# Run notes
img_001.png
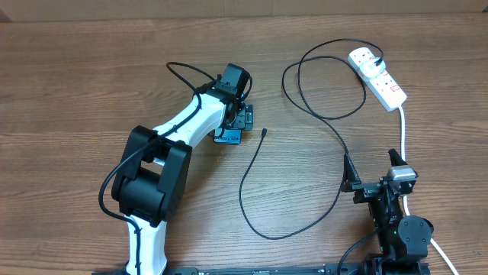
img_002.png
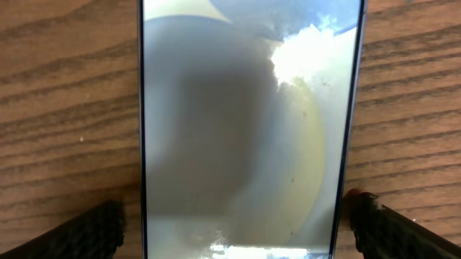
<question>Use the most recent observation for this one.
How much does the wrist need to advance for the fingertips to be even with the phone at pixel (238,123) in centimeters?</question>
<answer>0.5 centimetres</answer>
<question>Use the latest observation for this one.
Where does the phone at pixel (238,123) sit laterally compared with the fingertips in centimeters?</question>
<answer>right 0.3 centimetres</answer>
